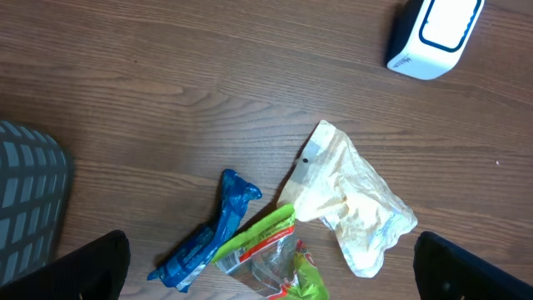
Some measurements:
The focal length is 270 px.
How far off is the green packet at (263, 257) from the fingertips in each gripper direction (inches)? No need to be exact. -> The gripper-frame move from the fingertips to the green packet at (263, 257) is 0 inches to the left, 8 inches down and 7 inches forward.
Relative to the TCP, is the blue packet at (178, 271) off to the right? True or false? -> False.
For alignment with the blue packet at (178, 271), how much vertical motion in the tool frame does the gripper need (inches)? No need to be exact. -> The gripper's vertical error to the blue packet at (178, 271), expressed in its own frame, is 9 inches down.
